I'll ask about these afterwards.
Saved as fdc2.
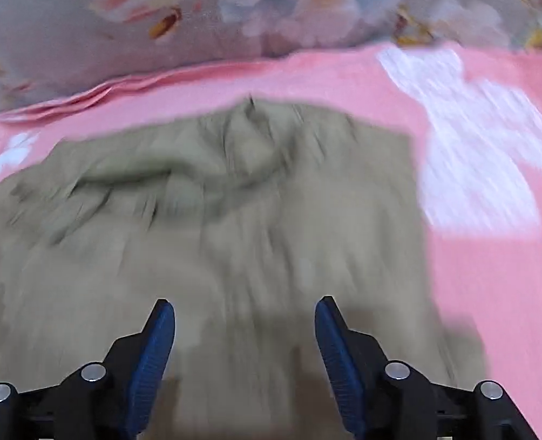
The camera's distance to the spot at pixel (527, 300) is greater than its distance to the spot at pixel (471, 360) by 3.0 cm.
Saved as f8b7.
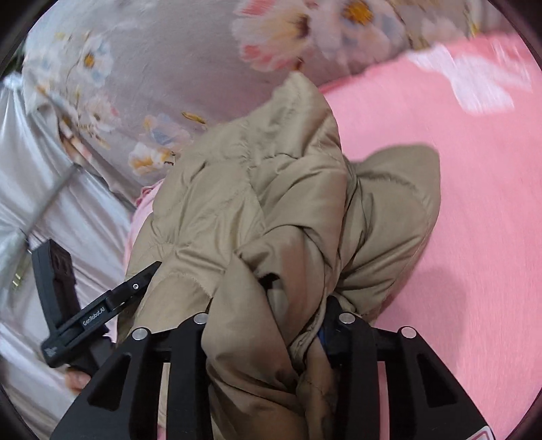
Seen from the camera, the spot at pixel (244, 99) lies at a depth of 43.3 cm.
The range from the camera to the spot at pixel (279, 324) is 7.2 cm.
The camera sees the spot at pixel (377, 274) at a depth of 10.5 cm.
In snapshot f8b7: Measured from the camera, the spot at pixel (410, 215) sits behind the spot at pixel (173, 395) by 6.2 cm.
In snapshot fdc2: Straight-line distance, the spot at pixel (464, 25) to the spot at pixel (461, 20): 1.1 cm.
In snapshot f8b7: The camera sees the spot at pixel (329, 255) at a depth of 8.8 cm.
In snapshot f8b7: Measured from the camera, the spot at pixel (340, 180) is 10.0 cm away.
